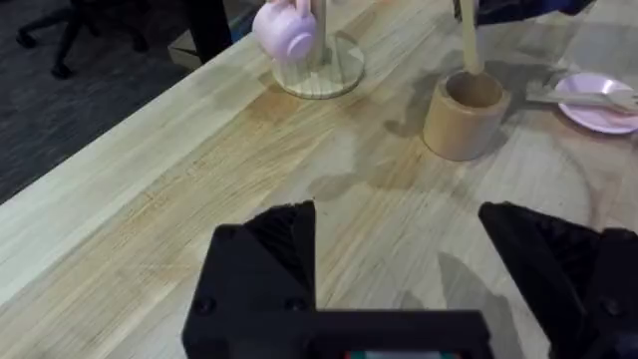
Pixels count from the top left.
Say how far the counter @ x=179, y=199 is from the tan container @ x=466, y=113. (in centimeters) 24.2
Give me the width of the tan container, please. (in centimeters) 5.7
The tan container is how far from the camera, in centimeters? 27.8
